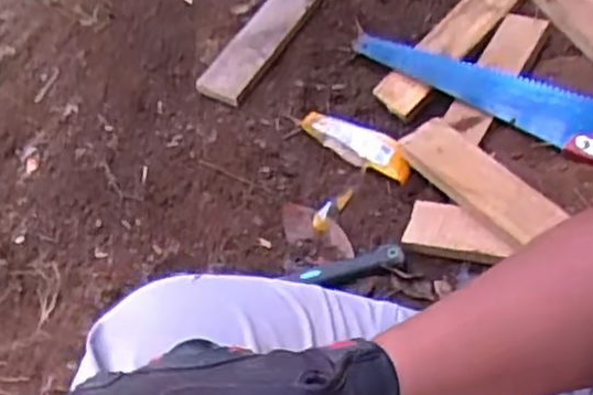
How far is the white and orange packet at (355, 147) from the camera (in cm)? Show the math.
Edge pixels: (299, 124), (409, 165)
True span ≈ 14.9 cm
Apparent span = √((409 - 299)² + (165 - 124)²) = 117 px
Focal length ≈ 750 px
Distance from the camera = focal length × true span / apparent span = 750 × 14.9 / 117 = 95.5 cm
